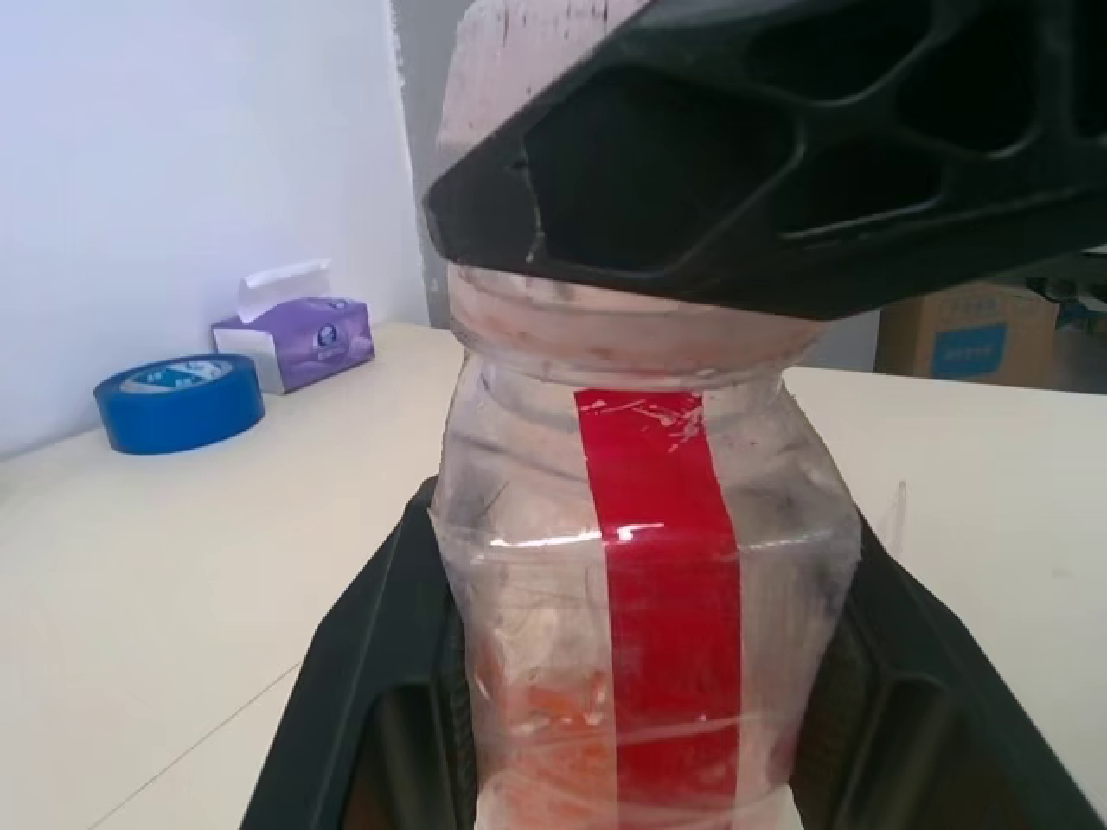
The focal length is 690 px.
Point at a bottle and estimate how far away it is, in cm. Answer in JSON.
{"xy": [647, 526], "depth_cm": 5.9}
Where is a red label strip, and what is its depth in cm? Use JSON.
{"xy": [675, 588], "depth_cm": 5.8}
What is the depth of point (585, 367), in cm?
6.1
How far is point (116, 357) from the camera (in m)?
0.577
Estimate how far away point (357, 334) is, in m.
0.678
